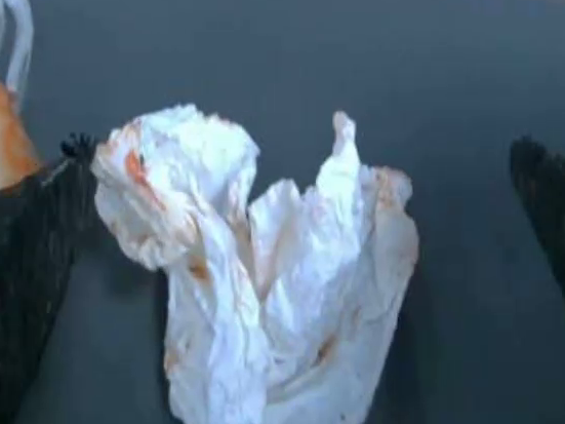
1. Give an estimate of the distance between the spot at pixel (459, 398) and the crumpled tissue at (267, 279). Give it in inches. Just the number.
2.8
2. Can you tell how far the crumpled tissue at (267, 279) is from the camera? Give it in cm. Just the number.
12.1
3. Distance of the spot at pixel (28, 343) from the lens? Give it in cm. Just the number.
9.1
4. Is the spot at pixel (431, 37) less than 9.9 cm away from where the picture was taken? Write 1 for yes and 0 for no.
0
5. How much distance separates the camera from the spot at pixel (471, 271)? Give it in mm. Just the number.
170
